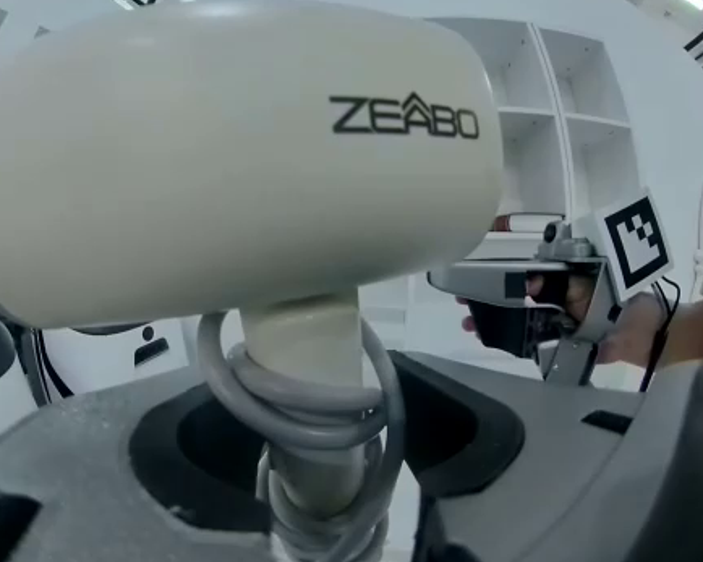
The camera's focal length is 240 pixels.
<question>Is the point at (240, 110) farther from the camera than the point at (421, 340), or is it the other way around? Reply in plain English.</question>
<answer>The point at (421, 340) is further away.</answer>
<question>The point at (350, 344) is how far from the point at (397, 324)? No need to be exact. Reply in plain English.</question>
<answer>Roughly 65 centimeters in a straight line.</answer>
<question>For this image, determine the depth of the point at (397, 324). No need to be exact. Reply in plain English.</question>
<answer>72 centimeters or so.</answer>
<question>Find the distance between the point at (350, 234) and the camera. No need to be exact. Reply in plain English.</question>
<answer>Maybe 6 centimeters.</answer>
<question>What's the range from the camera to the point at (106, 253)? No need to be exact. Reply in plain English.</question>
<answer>The camera is 4 centimeters from the point at (106, 253).</answer>
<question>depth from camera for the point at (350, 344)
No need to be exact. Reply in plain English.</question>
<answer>Maybe 9 centimeters.</answer>
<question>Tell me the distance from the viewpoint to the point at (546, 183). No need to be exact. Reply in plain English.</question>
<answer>The depth is 57 centimeters.</answer>
